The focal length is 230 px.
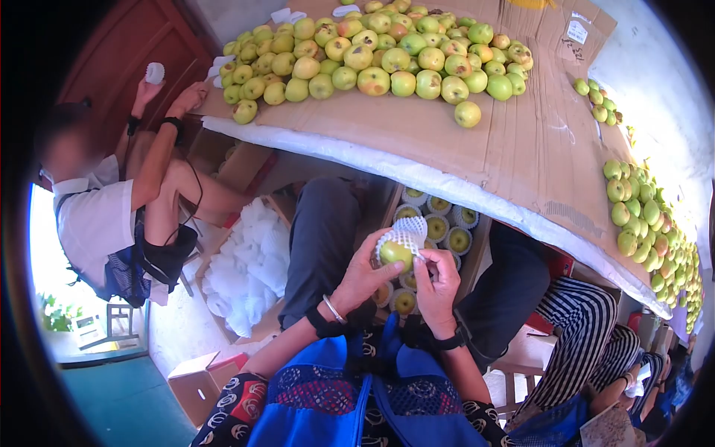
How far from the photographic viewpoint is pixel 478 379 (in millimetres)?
299

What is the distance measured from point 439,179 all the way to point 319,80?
1.135 ft

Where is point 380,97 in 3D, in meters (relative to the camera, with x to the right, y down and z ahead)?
(0.003, -0.298, 0.451)

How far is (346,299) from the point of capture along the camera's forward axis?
0.32 metres

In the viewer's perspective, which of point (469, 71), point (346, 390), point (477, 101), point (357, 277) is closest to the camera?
point (346, 390)

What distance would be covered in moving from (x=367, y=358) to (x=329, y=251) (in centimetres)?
18.2

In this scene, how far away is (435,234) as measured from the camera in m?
0.66

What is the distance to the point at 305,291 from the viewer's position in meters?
0.37

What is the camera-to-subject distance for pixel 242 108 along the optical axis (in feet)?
1.35

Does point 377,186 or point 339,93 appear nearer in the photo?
point 339,93

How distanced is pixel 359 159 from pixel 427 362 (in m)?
0.38

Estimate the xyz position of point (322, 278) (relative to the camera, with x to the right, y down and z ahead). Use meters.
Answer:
(-0.093, 0.078, 0.366)

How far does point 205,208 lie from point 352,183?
0.53 meters

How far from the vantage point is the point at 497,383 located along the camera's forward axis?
700mm

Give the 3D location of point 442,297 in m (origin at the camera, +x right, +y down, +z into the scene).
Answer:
(0.094, 0.099, 0.320)

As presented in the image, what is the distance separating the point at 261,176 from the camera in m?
0.86

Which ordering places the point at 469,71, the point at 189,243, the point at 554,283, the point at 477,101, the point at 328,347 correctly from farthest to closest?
the point at 189,243, the point at 554,283, the point at 477,101, the point at 469,71, the point at 328,347

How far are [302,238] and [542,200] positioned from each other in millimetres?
478

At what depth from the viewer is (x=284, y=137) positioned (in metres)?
0.45

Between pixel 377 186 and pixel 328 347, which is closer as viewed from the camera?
pixel 328 347

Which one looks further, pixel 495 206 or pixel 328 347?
pixel 495 206

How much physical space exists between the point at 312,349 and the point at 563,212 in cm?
55.0

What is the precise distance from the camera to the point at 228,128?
0.47 meters
